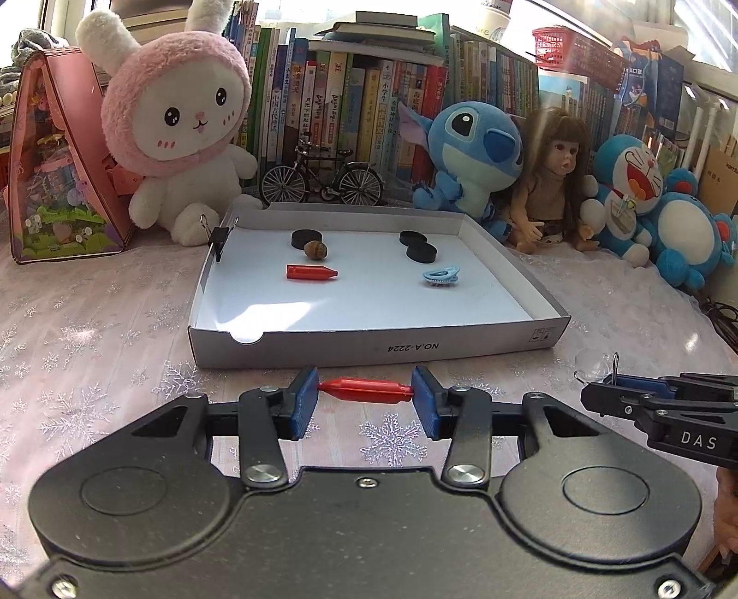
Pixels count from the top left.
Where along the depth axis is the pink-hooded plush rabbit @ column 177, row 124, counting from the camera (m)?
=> ~0.256 metres
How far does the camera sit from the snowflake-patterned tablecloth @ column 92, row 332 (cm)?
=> ~21.0 centimetres
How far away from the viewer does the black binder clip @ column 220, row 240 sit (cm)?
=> ~28.7 centimetres
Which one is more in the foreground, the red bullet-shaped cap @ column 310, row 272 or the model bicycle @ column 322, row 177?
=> the red bullet-shaped cap
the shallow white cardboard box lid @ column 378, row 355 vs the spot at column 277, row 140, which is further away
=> the spot at column 277, row 140
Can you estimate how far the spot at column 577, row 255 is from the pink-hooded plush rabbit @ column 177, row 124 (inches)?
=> ~22.1 inches
